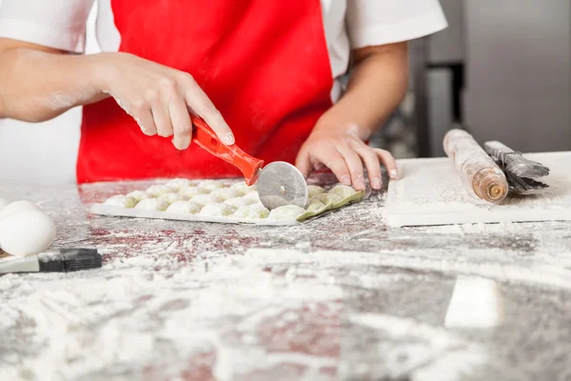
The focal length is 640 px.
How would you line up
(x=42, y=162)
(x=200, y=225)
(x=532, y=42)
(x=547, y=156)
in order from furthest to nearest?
(x=532, y=42) > (x=42, y=162) > (x=547, y=156) > (x=200, y=225)

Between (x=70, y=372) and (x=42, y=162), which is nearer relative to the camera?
(x=70, y=372)

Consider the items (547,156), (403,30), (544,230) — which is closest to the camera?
(544,230)

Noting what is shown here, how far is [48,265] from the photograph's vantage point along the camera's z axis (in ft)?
2.37

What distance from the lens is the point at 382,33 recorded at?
1479mm

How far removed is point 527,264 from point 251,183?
1.54ft

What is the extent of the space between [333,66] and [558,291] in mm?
994

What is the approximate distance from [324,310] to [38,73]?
37.4 inches

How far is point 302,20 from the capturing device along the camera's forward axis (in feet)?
4.50

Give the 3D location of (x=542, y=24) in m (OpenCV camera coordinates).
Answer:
(1.21, -0.78, 3.00)

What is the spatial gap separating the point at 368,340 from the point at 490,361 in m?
0.09

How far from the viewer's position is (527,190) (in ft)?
2.97

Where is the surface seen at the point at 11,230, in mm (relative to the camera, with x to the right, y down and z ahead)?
(-331, 49, 774)

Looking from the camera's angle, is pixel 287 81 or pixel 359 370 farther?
pixel 287 81

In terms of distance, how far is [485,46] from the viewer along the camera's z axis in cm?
307

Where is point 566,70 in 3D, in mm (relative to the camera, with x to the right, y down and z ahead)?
(1322, -561, 3006)

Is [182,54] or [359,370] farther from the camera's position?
[182,54]

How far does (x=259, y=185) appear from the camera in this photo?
3.21 ft

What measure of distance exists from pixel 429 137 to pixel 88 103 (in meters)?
2.07

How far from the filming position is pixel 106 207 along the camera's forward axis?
1.05 m

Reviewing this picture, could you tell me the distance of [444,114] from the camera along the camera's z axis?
3072 millimetres

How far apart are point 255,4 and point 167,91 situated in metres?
0.40

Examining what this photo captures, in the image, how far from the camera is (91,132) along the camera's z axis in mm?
1425
